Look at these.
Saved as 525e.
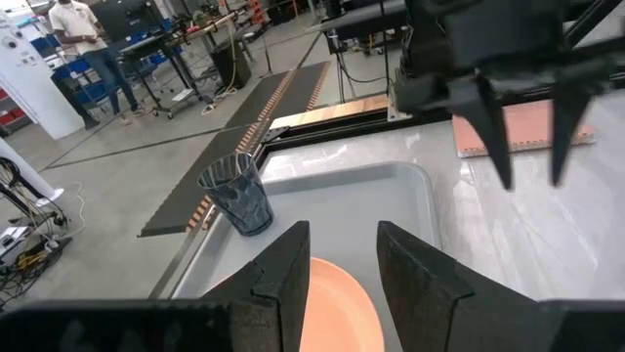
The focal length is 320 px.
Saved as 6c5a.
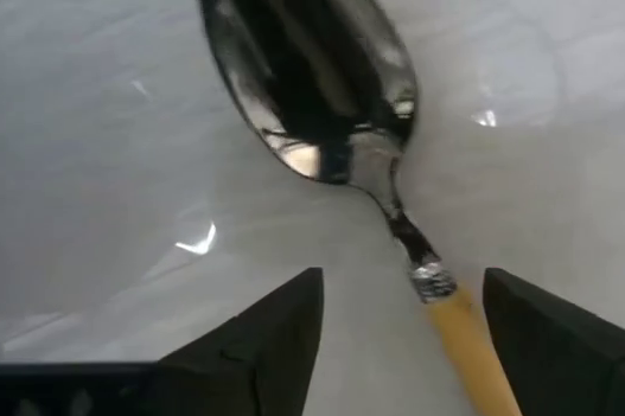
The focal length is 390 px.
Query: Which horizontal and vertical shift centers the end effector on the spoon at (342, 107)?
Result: The alignment correction needed for the spoon at (342, 107) in the tool frame is 1.8 cm left and 4.8 cm up.
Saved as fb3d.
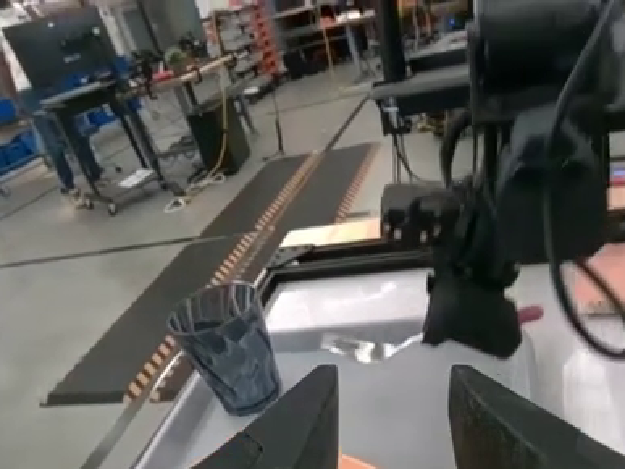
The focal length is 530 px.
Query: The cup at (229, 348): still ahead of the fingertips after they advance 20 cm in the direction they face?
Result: yes
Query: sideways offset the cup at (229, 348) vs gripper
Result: The lateral move that lines the hand up with the cup at (229, 348) is 11.8 cm left.
